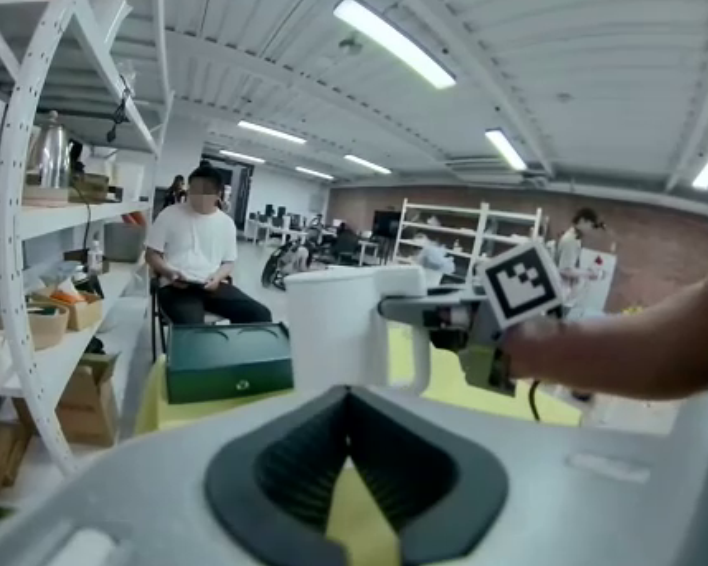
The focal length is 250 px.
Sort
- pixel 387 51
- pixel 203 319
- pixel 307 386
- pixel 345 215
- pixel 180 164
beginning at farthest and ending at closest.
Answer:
pixel 345 215 > pixel 180 164 > pixel 387 51 > pixel 203 319 > pixel 307 386

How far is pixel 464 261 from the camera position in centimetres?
454.7

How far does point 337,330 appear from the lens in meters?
0.287

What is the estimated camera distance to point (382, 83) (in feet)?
8.125

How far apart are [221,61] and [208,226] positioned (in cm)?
225.3

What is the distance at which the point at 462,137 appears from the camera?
138.56 inches

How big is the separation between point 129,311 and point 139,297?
1.171 ft

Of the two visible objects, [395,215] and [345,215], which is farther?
[345,215]

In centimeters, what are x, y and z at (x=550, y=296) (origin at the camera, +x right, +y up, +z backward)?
(17.7, -1.4, -19.5)

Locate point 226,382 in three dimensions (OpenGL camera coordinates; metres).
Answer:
(-0.209, -0.169, -0.375)

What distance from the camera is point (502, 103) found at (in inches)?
79.47

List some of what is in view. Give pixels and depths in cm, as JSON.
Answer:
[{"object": "kettle", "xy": [352, 327], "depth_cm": 28.9}]

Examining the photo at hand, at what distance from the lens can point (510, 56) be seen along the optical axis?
151.6 cm

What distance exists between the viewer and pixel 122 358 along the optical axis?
1054mm

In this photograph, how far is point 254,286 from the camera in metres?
3.337

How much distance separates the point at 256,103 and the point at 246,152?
60.02 inches

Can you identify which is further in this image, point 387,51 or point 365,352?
point 387,51

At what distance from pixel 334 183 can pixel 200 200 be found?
454.9 centimetres
